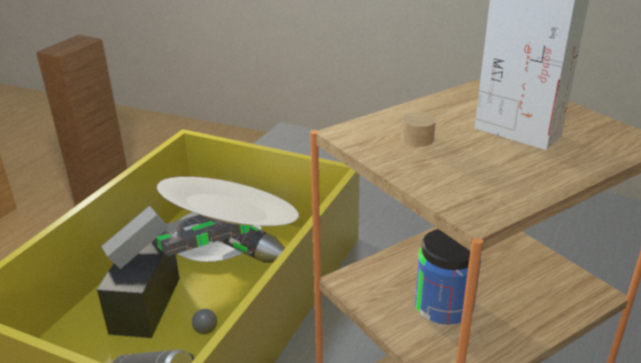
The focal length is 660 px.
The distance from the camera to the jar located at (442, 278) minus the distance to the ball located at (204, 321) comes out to -0.327m.
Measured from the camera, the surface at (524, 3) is 0.651m away.
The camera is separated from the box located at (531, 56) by 0.669m.
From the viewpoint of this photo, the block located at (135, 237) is 1.086m away.
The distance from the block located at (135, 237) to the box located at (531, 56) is 0.703m.
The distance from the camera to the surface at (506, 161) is 0.684m.
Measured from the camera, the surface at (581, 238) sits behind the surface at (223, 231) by 0.194m.
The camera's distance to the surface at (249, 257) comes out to 1.274m.
